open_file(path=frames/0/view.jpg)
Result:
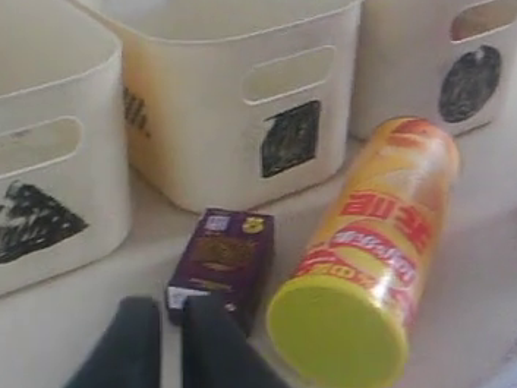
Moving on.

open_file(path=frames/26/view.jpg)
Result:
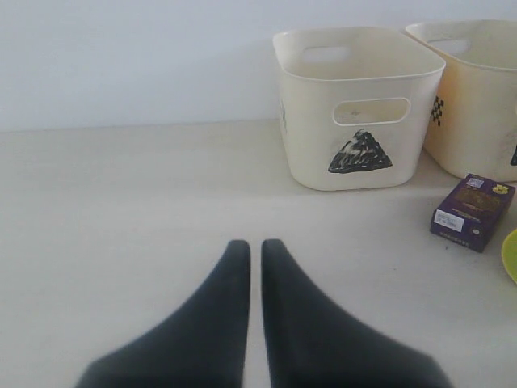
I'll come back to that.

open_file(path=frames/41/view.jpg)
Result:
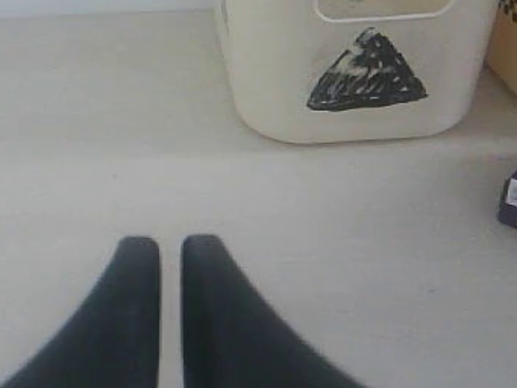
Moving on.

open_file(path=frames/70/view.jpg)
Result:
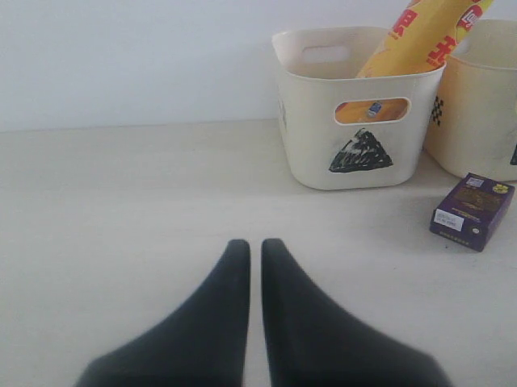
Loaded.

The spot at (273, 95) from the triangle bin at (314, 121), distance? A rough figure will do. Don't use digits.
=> twenty-five centimetres
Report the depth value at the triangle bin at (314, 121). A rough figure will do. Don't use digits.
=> forty-three centimetres
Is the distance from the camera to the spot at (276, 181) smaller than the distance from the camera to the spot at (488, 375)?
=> no
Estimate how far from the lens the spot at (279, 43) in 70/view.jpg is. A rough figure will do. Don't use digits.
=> fifty-seven centimetres
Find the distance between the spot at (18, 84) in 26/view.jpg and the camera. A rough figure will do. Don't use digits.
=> sixty-four centimetres
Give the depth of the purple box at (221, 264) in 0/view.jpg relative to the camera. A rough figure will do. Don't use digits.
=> forty-three centimetres
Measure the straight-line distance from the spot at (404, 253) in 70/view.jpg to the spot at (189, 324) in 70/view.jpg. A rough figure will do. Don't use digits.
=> thirty-five centimetres
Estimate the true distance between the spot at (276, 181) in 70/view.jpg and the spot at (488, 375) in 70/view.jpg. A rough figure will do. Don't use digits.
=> thirty centimetres
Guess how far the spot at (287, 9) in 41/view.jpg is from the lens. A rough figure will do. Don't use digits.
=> forty-two centimetres
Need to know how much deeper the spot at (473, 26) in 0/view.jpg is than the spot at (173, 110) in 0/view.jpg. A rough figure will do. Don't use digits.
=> nine centimetres
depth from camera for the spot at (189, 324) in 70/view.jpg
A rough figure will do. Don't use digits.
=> seven centimetres
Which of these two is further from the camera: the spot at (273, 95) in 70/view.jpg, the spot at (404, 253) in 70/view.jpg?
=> the spot at (273, 95) in 70/view.jpg
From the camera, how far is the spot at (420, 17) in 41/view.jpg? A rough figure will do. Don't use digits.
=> forty-three centimetres
